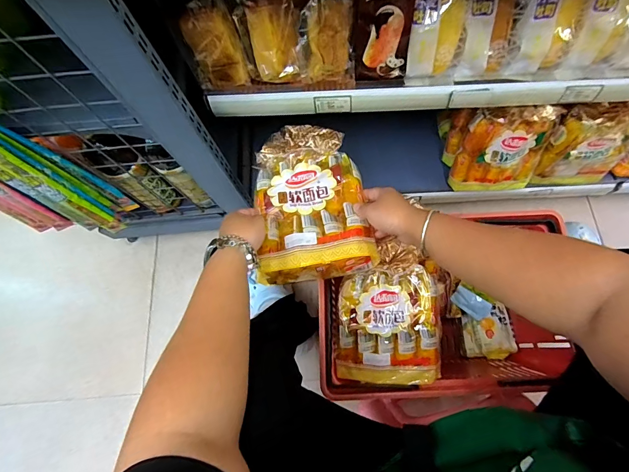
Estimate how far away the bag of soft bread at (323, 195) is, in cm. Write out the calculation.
Opposite edges: (315, 126), (315, 280)
True size: about 25.3 cm
Size in pixels = 280 - 126 = 154 px
Focal length: about 340 px
Distance from the camera = focal length * true size / size in pixels = 340 * 25.3 / 154 = 55.9 cm
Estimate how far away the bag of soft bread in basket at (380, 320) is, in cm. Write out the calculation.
Opposite edges: (389, 238), (389, 385)
True size: about 26.4 cm
Size in pixels = 385 - 238 = 147 px
Distance from the camera = focal length * true size / size in pixels = 340 * 26.4 / 147 = 61.1 cm
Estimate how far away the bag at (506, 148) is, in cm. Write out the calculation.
Opposite edges: (451, 188), (564, 110)
True size: about 28.5 cm
Size in pixels = sqrt((564 - 451)^2 + (188 - 110)^2) = 137 px
Distance from the camera = focal length * true size / size in pixels = 340 * 28.5 / 137 = 70.7 cm
